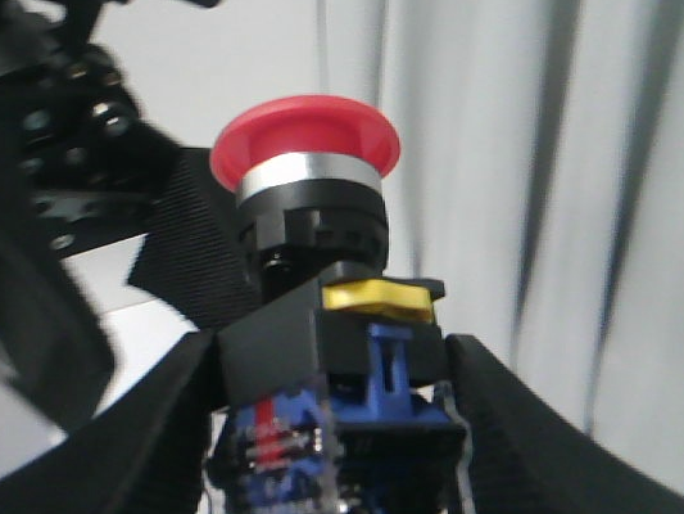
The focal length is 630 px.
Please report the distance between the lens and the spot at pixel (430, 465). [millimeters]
74 millimetres

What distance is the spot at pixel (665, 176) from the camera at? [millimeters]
530 millimetres

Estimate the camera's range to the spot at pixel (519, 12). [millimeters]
598 millimetres

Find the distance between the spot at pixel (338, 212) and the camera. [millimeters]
123 millimetres

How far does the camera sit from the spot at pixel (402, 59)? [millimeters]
769 millimetres

